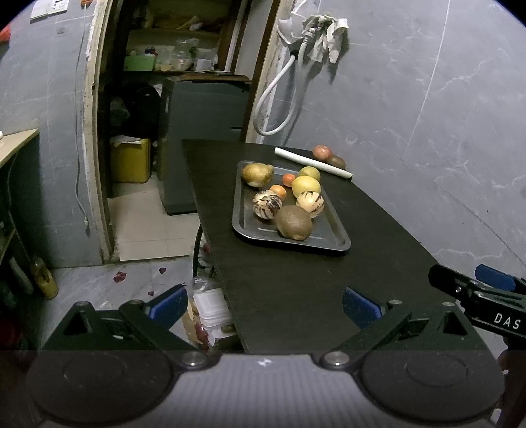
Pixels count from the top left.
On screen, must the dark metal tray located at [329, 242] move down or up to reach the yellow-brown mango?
up
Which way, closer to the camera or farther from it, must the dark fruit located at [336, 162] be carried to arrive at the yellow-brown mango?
closer
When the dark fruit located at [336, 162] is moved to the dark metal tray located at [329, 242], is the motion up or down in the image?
down
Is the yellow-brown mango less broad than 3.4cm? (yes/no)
No
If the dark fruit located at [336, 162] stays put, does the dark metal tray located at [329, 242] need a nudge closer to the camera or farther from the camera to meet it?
farther
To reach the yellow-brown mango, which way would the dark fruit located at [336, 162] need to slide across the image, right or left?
left
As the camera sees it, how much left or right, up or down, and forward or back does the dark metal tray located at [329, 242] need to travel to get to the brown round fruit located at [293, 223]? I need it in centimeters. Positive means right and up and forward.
(-6.9, 3.3, -4.3)
